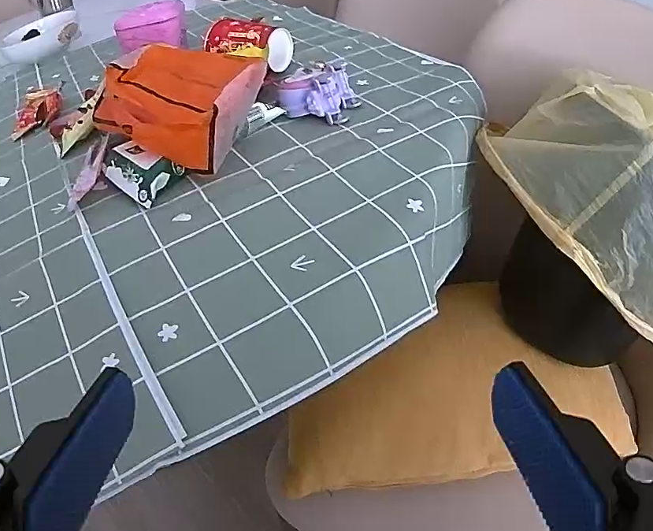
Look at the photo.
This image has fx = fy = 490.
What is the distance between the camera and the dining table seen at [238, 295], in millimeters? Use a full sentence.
Seen from the camera, the dining table seen at [238, 295] lies at a depth of 308 mm.
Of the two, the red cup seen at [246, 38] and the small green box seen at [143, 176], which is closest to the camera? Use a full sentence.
In the depth comparison of the red cup seen at [246, 38] and the small green box seen at [143, 176], the closer one is the small green box.
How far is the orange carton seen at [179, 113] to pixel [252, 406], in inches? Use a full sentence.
distance from the orange carton seen at [179, 113] to pixel [252, 406] is roughly 9.3 in
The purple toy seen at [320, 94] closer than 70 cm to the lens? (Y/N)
Y
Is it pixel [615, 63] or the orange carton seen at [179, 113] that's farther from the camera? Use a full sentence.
Between pixel [615, 63] and the orange carton seen at [179, 113], the one lying at greater depth is pixel [615, 63].
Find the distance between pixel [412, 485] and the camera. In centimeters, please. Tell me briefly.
In camera coordinates, pixel [412, 485] has a depth of 48.4 cm.
